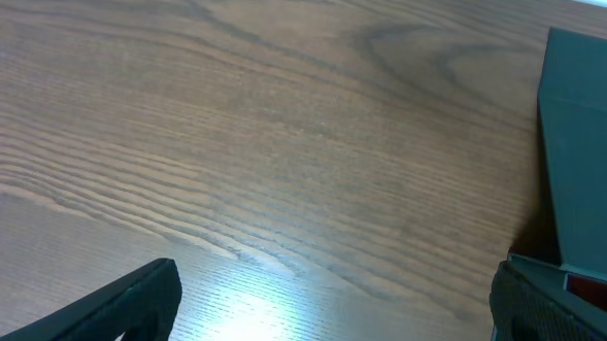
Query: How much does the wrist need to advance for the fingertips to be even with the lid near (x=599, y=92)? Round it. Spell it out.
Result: Twenty-seven centimetres.
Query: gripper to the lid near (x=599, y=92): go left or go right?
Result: Right.
